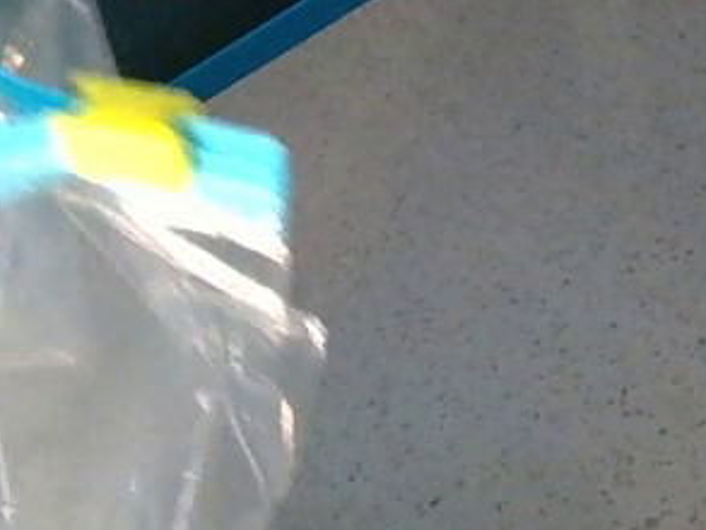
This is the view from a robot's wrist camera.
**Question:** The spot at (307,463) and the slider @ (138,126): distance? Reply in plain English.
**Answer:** roughly 30 cm

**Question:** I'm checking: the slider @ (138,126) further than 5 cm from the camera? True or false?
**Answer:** true

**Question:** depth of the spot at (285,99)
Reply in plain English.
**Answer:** 63 cm from the camera.

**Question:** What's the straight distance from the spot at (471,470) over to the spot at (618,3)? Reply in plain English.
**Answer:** Best guess: 33 cm.

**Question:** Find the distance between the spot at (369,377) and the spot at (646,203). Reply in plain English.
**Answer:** approx 15 cm

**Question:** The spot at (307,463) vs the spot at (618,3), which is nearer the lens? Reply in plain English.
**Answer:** The spot at (307,463), I think.

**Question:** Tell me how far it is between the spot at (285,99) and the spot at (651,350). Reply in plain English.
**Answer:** That's roughly 34 cm.

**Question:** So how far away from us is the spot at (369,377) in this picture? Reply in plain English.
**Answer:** Close to 43 cm.

